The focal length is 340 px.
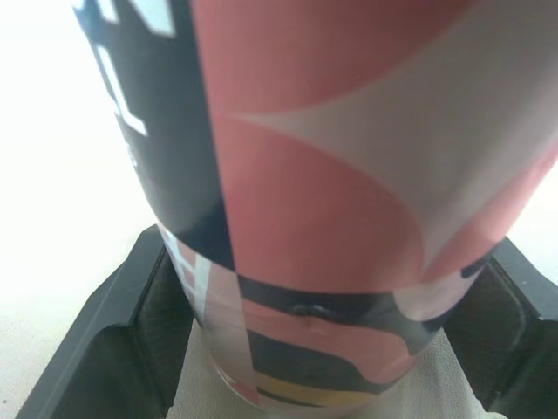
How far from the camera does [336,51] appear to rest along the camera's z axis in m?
0.03

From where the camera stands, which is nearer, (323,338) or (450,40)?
(450,40)

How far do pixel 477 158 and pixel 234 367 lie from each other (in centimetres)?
5.4

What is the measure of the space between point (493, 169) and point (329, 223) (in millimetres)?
21

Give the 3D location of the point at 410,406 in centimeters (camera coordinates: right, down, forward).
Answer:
(2.9, 4.4, 7.6)

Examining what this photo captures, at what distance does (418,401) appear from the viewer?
76 millimetres

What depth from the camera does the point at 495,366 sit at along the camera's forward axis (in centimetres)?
6.2

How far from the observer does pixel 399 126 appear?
0.04 m

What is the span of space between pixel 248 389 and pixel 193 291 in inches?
1.05

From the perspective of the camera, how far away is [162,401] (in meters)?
0.07

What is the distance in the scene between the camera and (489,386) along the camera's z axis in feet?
0.21

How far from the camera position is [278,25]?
1.22 inches

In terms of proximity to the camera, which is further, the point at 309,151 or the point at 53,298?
the point at 53,298

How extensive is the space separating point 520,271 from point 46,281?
11.5 cm

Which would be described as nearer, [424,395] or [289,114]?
[289,114]

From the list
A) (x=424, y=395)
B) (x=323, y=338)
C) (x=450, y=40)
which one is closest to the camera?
(x=450, y=40)

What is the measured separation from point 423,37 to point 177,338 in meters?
0.07

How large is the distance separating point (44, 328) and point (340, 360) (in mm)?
77

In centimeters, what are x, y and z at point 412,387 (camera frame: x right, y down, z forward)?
(3.0, 4.1, 7.8)

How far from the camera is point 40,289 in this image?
9.5 centimetres

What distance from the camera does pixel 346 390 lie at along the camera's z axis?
62mm

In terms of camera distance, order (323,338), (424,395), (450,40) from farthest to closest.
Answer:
(424,395)
(323,338)
(450,40)

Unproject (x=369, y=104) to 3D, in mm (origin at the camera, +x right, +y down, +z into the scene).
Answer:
(9, -11, 35)
